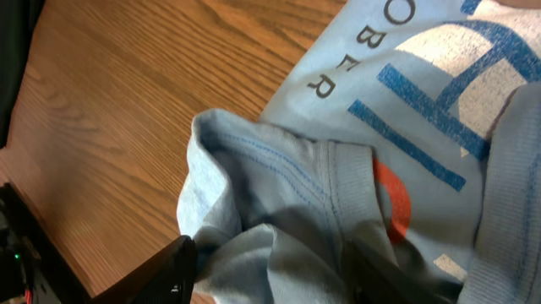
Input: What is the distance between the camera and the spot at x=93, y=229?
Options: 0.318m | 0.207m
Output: 0.318m
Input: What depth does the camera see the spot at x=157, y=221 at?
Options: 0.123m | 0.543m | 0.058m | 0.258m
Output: 0.258m
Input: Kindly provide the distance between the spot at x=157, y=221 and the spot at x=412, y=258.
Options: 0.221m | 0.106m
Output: 0.221m
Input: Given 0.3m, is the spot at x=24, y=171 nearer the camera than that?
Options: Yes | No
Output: No
